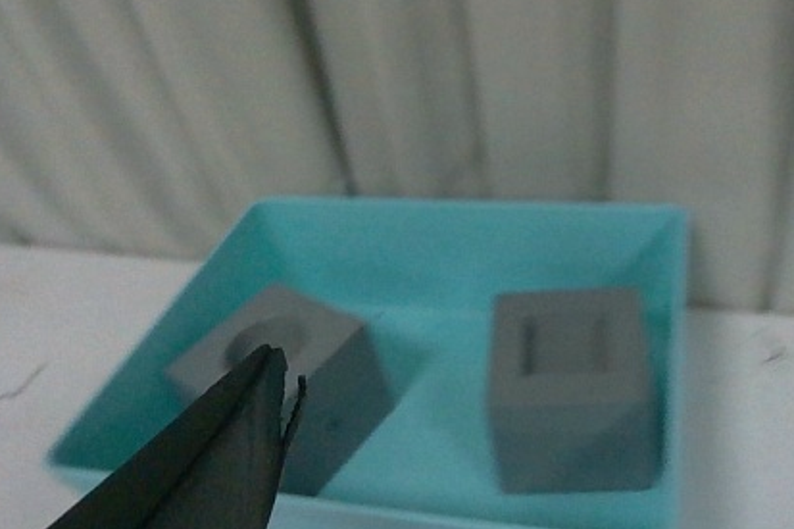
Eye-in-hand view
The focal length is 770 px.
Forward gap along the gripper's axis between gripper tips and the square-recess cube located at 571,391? 21.7cm
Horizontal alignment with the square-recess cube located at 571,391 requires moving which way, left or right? right
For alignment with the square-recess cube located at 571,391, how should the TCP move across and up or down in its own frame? 2.7cm to the right / 22.7cm down
